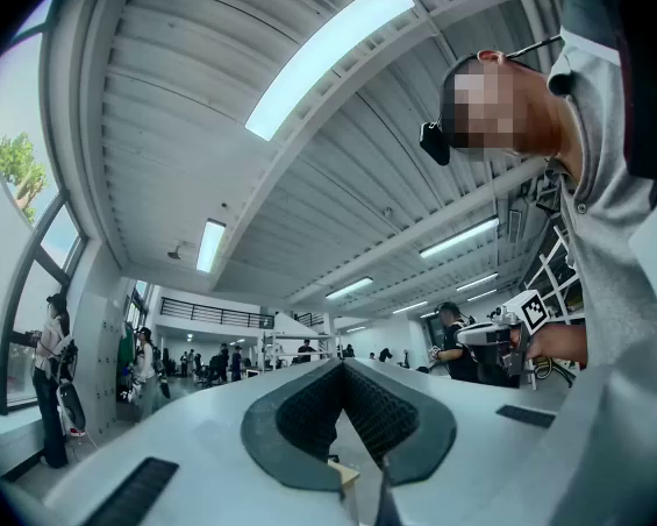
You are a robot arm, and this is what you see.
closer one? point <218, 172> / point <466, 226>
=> Point <218, 172>.
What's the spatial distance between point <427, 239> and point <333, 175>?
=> Around 198 centimeters.
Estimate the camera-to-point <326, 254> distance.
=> Around 293 centimeters.
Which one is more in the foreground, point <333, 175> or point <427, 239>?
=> Point <333, 175>.
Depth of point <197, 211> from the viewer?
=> Around 184 centimeters.
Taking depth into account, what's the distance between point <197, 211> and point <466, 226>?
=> Around 390 centimeters.
